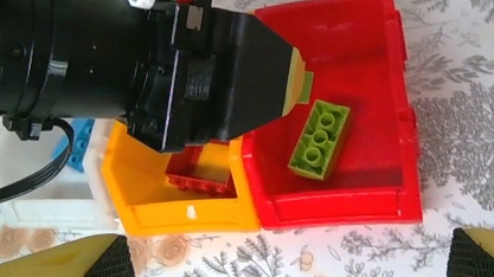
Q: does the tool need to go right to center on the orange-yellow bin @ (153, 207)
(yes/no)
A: no
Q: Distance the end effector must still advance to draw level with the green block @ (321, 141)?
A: about 26.1 cm
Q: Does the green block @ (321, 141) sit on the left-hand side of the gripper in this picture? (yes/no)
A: no
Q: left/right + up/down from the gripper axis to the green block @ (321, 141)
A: 3.2 cm to the right, then 14.3 cm down
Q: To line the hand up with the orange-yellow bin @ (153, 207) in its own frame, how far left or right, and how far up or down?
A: 10.6 cm to the left, then 18.3 cm down
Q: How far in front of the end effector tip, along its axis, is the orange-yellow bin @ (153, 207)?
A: about 22.6 cm
